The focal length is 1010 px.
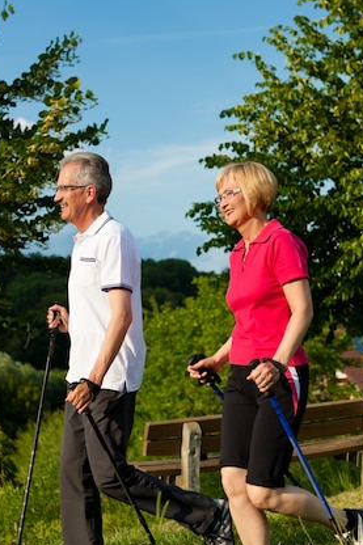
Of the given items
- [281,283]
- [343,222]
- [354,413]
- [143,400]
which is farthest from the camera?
[143,400]

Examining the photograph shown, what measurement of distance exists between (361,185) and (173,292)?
37.9 meters

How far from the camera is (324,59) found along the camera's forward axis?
56.8 feet

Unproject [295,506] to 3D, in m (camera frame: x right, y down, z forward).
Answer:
(0.52, 1.06, 4.62)

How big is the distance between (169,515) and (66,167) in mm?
1897

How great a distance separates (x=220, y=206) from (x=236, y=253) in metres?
0.24

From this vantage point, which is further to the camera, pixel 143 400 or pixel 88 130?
pixel 143 400

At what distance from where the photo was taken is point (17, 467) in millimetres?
18117

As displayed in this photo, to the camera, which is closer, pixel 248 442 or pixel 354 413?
pixel 248 442

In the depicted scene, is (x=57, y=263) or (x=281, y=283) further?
(x=57, y=263)

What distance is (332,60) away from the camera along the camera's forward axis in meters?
17.2

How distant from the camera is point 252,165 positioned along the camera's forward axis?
187 inches

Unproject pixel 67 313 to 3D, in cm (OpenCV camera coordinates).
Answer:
(-64, 23, 566)

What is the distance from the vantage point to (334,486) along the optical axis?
36.7 ft

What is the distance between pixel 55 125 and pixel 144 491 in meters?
7.29

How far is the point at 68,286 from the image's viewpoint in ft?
17.5

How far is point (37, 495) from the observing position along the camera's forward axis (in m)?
10.7

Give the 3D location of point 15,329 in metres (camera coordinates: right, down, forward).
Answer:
(-2.10, 0.72, 12.75)

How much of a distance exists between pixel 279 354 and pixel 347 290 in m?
11.7

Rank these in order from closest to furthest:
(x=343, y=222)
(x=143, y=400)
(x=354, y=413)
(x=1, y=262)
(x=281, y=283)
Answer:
(x=281, y=283), (x=354, y=413), (x=1, y=262), (x=343, y=222), (x=143, y=400)

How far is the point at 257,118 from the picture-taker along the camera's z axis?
1771cm

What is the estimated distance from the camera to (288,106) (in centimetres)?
1735

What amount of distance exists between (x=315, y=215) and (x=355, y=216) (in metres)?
1.04
